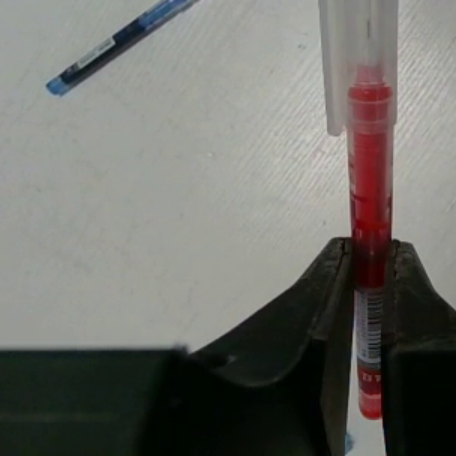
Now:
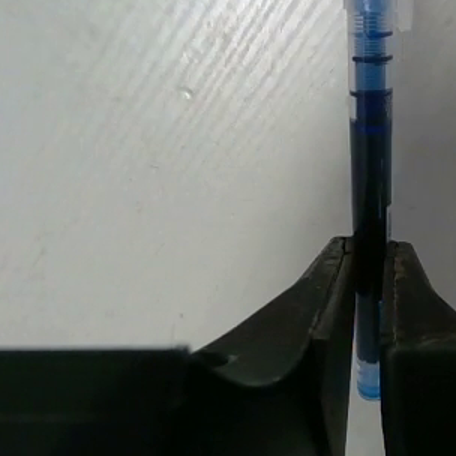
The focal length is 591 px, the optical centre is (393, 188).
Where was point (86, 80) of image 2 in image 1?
[163, 147]
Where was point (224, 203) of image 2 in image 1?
[224, 216]
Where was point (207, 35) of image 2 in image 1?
[223, 125]
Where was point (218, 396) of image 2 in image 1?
on the gripper
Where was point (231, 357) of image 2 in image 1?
on the gripper
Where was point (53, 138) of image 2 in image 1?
[143, 176]
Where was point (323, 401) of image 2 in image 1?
on the gripper
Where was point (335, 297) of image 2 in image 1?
on the gripper
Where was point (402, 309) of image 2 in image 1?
on the gripper
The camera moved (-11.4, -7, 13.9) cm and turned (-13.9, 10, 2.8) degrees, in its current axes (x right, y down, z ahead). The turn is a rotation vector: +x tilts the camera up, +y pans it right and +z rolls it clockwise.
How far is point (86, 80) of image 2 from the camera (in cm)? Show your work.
In image 1: (163, 147)
Lens distortion: small
With the camera's turn undone = (163, 147) rotated by (13.9, -10, -2.8) degrees = (13, 2)
Shift in y = 2 - 80 = -78 px
Pixels from centre = 2 - 188 = -186 px
Depth = (focal length * move down - pixels from centre * move ahead) / shift = (591 * (-7) - (-186) * 13.9) / (-78) = (-4137 - (-2585.4)) / (-78) = -1551.6 / (-78) = 19.9 cm
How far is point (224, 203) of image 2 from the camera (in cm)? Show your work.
In image 1: (224, 216)
Lens distortion: small
With the camera's turn undone = (224, 216) rotated by (13.9, -10, -2.8) degrees = (99, 79)
Shift in x = 99 - 224 = -125 px
Pixels from centre = 99 - 393 = -294 px
Depth = (focal length * move right - pixels from centre * move ahead) / shift = (591 * (-11.4) - (-294) * 13.9) / (-125) = (-6737.4 - (-4086.6)) / (-125) = -2650.8 / (-125) = 21.2 cm
